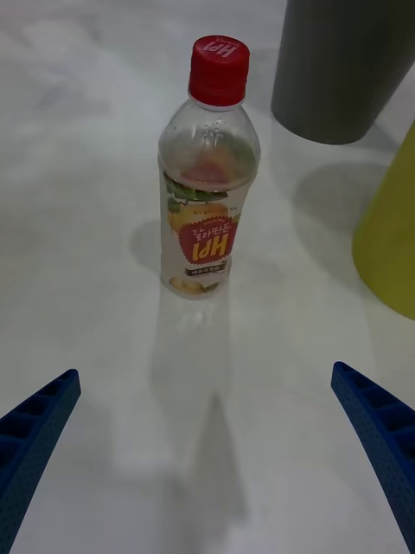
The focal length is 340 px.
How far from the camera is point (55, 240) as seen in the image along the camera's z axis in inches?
13.75

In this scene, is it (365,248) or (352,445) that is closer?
(352,445)

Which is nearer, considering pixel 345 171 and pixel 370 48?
pixel 370 48

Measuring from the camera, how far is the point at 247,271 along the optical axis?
1.164 ft

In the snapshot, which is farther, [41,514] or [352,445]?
[352,445]

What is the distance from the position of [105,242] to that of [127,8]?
0.59m

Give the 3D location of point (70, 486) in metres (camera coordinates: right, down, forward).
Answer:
(-0.094, 0.147, 0.237)

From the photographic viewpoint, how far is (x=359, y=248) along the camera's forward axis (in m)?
0.36

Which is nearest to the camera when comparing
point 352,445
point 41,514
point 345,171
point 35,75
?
point 41,514

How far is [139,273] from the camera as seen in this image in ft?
1.12

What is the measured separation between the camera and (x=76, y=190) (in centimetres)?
39.1

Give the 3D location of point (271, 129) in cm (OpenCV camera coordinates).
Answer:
(9.8, -21.8, 49.2)

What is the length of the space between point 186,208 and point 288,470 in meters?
0.21

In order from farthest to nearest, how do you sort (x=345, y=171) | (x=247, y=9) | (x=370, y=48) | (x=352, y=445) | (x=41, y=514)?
(x=247, y=9), (x=345, y=171), (x=370, y=48), (x=352, y=445), (x=41, y=514)

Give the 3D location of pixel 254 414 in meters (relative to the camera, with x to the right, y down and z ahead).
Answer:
(0.042, 0.110, 0.278)

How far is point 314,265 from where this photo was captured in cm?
36.7

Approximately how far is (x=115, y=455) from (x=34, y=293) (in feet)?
0.53

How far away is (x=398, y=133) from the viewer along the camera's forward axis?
517mm

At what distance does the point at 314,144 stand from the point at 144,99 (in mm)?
258

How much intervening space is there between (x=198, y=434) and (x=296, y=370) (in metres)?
0.10

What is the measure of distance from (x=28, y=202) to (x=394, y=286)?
392 millimetres

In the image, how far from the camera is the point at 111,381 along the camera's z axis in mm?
280

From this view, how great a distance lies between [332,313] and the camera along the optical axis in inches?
13.25
